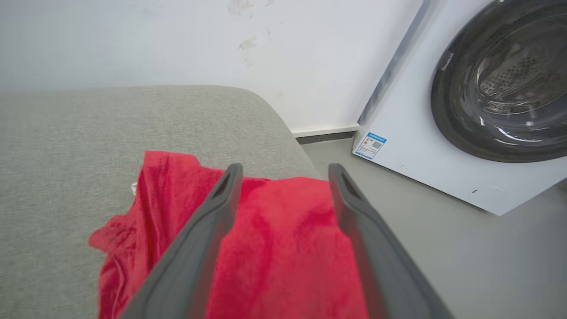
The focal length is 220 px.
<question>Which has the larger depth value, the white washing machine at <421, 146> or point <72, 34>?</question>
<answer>The white washing machine at <421, 146>.</answer>
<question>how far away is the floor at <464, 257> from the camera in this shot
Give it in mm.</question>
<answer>Approximately 693 mm.</answer>
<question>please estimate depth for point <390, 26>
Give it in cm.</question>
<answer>Approximately 61.9 cm.</answer>
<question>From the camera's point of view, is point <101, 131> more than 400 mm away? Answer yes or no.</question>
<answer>No.</answer>
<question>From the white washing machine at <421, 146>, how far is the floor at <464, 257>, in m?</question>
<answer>Approximately 0.394 m.</answer>
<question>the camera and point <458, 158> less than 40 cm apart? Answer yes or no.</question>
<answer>No.</answer>
